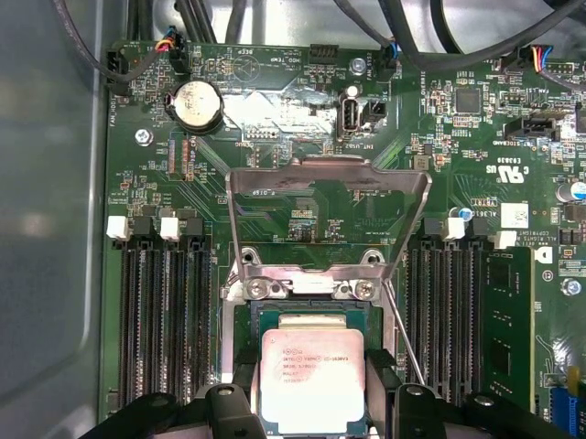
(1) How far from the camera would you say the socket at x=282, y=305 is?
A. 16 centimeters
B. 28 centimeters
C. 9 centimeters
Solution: A
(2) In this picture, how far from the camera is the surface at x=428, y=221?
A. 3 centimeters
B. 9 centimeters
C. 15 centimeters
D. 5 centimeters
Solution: C
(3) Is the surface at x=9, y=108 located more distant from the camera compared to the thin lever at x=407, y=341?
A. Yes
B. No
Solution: B
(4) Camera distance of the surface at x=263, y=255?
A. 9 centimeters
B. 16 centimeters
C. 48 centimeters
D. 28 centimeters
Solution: B
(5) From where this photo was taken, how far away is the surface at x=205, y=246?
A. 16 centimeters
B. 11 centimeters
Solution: A
